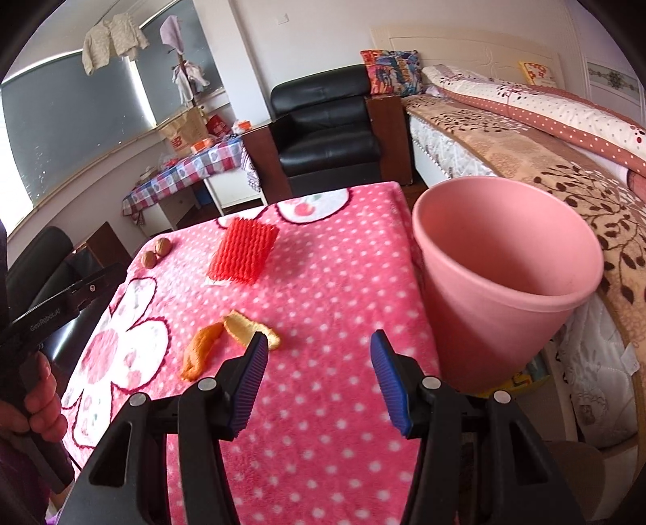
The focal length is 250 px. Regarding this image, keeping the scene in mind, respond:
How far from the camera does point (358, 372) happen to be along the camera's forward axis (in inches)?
6.58

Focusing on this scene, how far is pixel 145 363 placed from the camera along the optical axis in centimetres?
22.6

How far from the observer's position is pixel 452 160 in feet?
2.135

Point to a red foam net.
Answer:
[244, 252]

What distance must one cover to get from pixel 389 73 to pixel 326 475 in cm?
182.9

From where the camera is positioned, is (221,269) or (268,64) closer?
(221,269)

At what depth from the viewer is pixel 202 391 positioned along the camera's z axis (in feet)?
0.222

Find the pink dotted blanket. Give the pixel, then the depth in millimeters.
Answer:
[323, 282], 249 millimeters

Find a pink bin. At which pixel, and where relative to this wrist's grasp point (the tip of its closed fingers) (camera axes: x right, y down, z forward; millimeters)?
(501, 291), offset (123, -25, 10)

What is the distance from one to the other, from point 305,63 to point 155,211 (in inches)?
65.64

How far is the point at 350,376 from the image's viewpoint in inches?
6.61

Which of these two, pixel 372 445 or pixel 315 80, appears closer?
pixel 372 445

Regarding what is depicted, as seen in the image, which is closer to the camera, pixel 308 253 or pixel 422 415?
pixel 422 415

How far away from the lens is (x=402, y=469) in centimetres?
10.5

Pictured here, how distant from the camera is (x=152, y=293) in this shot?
0.329 metres

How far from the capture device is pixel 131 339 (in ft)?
0.868

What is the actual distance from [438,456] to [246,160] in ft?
4.983

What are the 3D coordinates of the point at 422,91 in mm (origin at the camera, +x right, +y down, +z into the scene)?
(690, -1243, 1245)

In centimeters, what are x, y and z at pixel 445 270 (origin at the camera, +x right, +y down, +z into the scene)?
(9.8, -0.3, 17.8)

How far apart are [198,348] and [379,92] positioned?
66.72 inches
